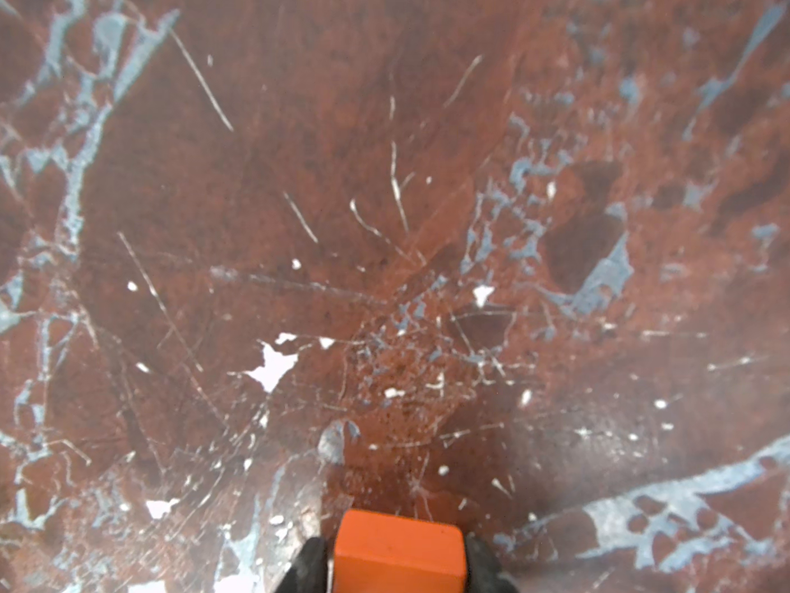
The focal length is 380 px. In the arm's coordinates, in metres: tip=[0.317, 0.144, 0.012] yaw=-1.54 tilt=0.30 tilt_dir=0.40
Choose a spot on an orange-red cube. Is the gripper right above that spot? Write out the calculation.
Orange-red cube: pixel (399, 588)
Going straight down, the gripper lands at: (386, 556)
Offset right in the image ≈ 0.004 m
Offset up in the image ≈ 0.003 m
Image right, in the arm's axes = (cos(yaw), sin(yaw)) = (cos(-1.54), sin(-1.54)) = (0.031, -1.000)
Image up, in the arm's axes = (-sin(yaw), cos(yaw)) = (1.000, 0.031)
Move = offset right * image right + offset up * image up = 0.004 * (0.031, -1.000) + 0.003 * (1.000, 0.031) = (0.003, -0.004) m
New position = tip + move = (0.317, 0.144) + (0.003, -0.004) = (0.320, 0.140) m
Distance to move = sqrt(0.003^2 + (-0.004)^2) = 0.005 m
Lined up (within 0.02 m)? 0.005 < 0.02, so yes
